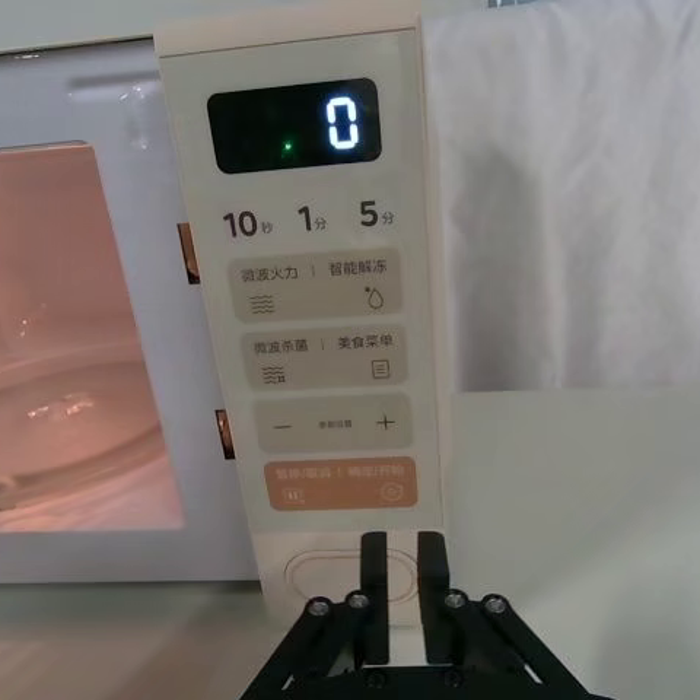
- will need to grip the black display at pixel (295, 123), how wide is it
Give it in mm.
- roughly 24 mm
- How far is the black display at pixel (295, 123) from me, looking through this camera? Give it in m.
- It's 0.176 m away.
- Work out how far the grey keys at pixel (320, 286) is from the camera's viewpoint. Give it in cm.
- The depth is 19.5 cm.
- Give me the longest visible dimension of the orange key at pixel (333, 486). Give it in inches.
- 2.3 in.
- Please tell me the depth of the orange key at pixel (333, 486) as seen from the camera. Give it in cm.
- I'd say 22.4 cm.
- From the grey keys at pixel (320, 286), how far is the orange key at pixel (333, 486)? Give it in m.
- Looks like 0.080 m.
